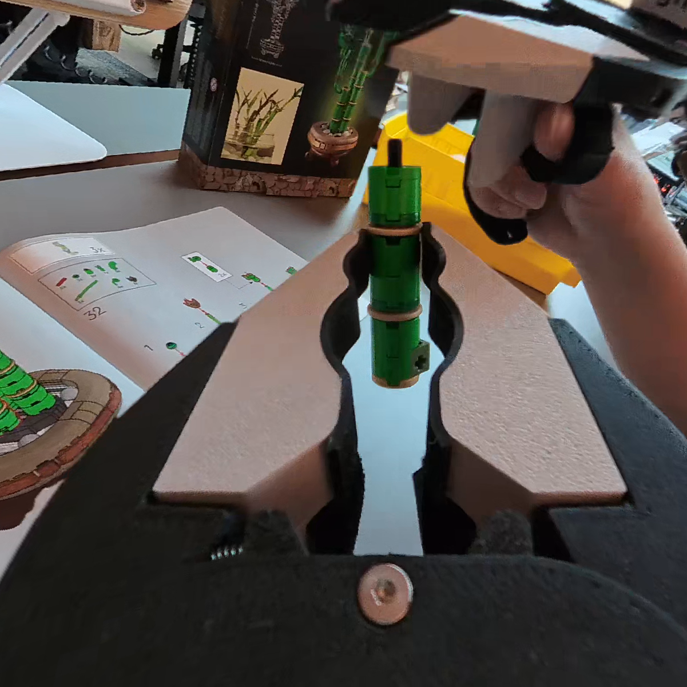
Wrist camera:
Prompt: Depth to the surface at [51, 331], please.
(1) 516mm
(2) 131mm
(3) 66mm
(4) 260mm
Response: 4

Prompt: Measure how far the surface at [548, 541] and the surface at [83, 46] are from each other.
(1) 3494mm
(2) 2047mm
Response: 1

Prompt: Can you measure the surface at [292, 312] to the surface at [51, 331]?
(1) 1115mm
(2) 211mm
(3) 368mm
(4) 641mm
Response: 2

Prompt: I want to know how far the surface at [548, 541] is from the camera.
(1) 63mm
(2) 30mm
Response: 1

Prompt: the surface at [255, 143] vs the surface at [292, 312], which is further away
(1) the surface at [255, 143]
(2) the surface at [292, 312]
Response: 1

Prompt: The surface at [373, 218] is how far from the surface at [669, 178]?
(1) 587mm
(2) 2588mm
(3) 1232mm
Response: 2

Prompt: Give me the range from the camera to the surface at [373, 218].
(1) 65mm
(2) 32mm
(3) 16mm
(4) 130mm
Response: 4

